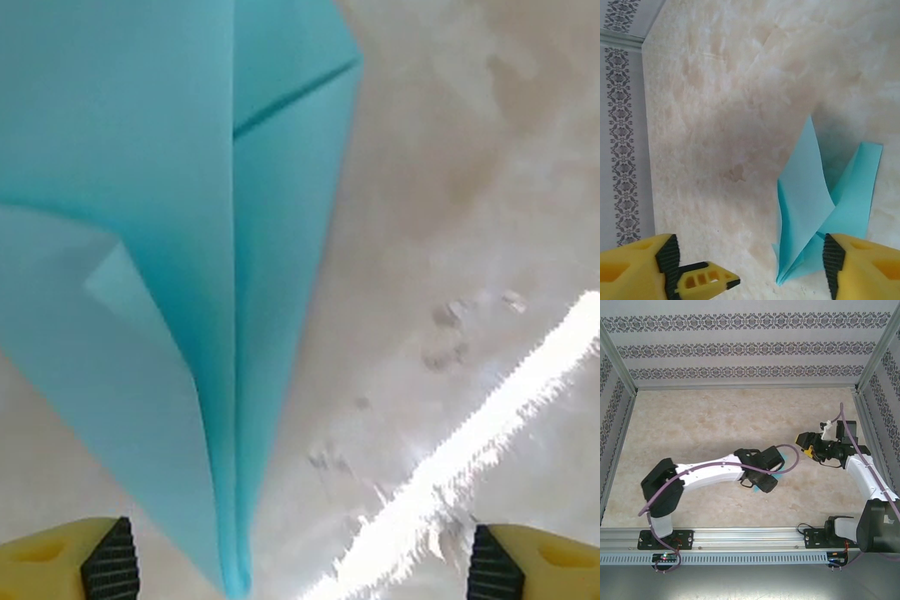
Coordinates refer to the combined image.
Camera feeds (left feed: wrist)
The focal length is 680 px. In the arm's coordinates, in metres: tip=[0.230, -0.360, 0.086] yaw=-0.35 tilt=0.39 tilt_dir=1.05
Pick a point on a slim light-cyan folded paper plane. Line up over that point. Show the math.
Slim light-cyan folded paper plane: at (104, 147)
Going straight down, the gripper lands at: (281, 428)
Offset right in the picture: about -0.040 m
Offset up in the picture: about 0.065 m
Picture right, in the arm's axes = (cos(yaw), sin(yaw)) = (cos(-0.35), sin(-0.35)) = (0.939, -0.343)
Picture up, in the arm's axes = (-sin(yaw), cos(yaw)) = (0.343, 0.939)
Move = offset right * picture right + offset up * picture up = -0.040 * (0.939, -0.343) + 0.065 * (0.343, 0.939) = (-0.015, 0.075) m
Target = tip + move = (0.230, -0.360) + (-0.015, 0.075) = (0.215, -0.285) m
Distance to move = sqrt((-0.015)^2 + 0.075^2) = 0.076 m
Lined up before the move (within 0.02 m)? 0.076 >= 0.02, so no
